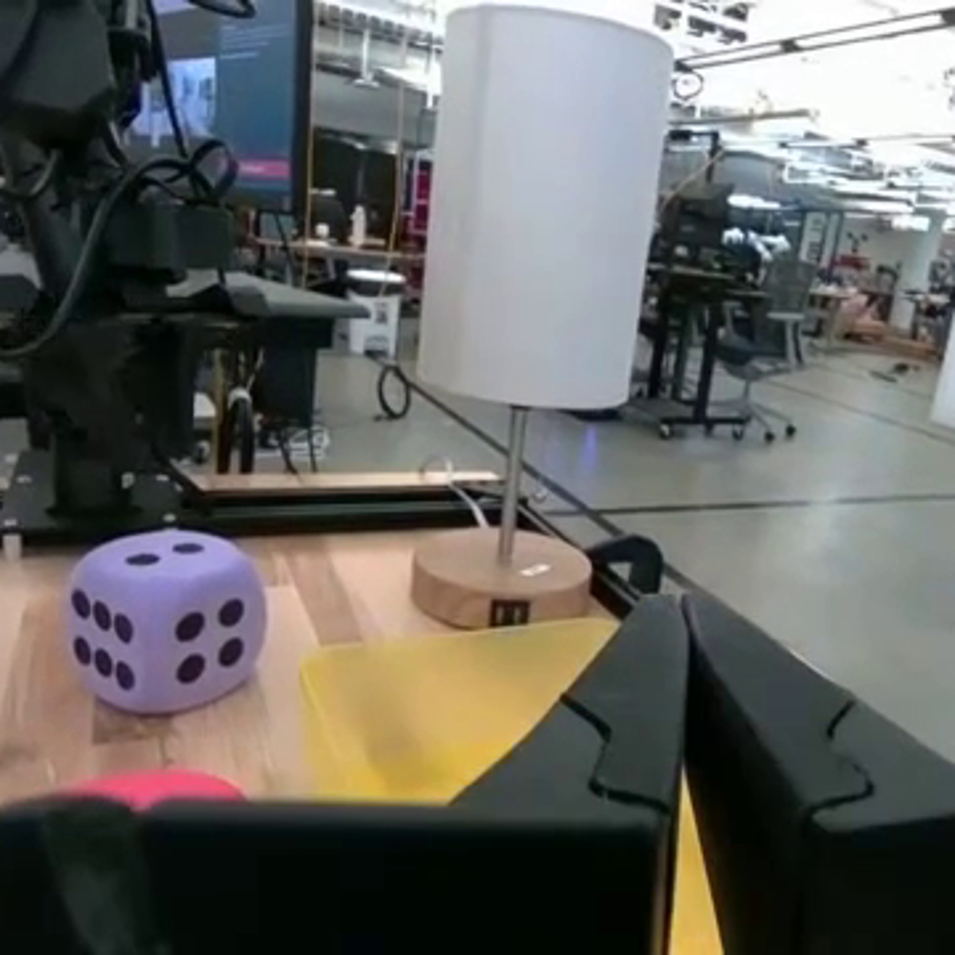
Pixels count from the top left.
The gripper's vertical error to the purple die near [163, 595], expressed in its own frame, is 16.4 cm down.
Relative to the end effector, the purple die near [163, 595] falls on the left.
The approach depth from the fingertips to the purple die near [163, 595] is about 31.2 cm.
